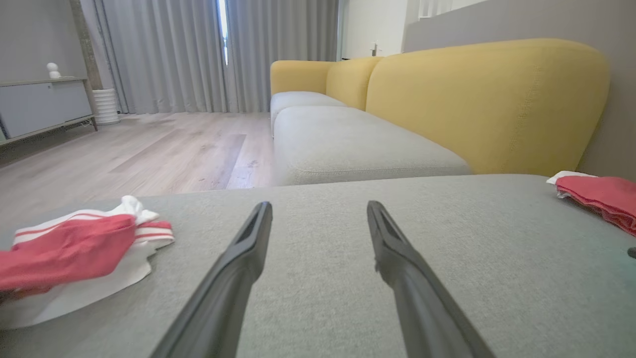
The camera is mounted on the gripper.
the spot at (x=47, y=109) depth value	175 cm
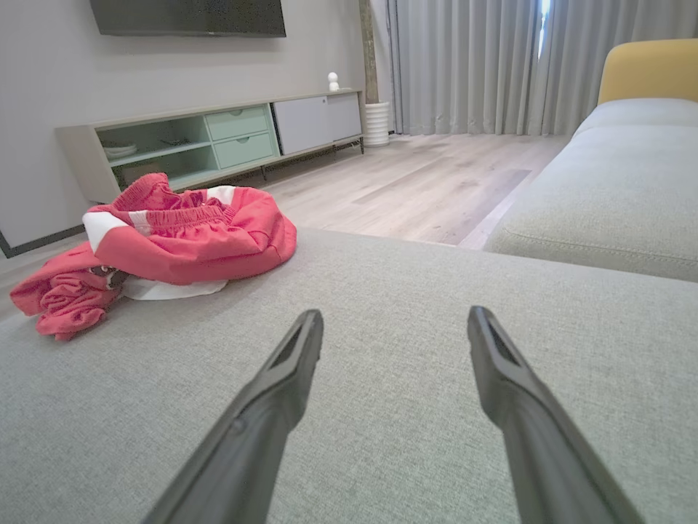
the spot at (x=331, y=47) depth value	316 cm
